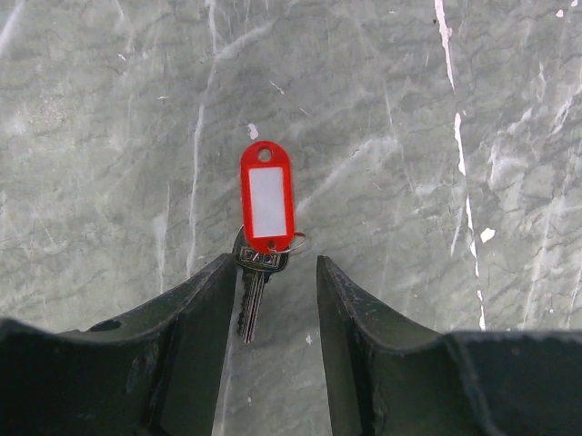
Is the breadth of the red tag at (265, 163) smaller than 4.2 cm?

Yes

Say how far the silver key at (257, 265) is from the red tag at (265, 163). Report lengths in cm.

About 4.4 cm

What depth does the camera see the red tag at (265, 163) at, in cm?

About 15.1 cm

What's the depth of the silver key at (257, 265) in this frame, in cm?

About 15.6 cm

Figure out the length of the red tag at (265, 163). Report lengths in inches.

About 1.9 in

